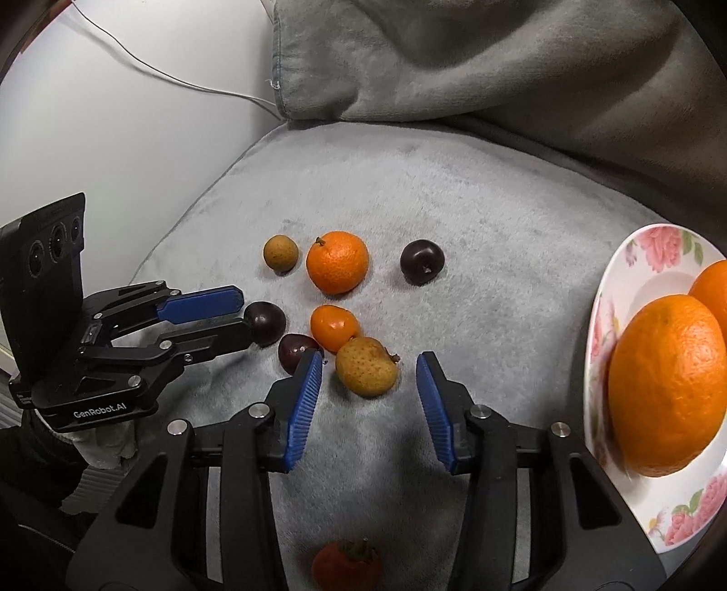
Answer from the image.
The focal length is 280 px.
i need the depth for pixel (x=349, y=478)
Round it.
11 cm.
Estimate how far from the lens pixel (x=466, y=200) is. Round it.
17 cm.
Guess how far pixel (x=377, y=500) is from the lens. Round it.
10 cm.
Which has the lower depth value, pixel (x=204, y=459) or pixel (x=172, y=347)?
Pixel (x=204, y=459).
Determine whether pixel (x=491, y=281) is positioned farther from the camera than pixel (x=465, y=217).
Nope.
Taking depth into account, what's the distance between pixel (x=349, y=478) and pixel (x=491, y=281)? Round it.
13 cm.
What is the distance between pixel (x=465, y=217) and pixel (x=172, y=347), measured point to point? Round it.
18 cm.
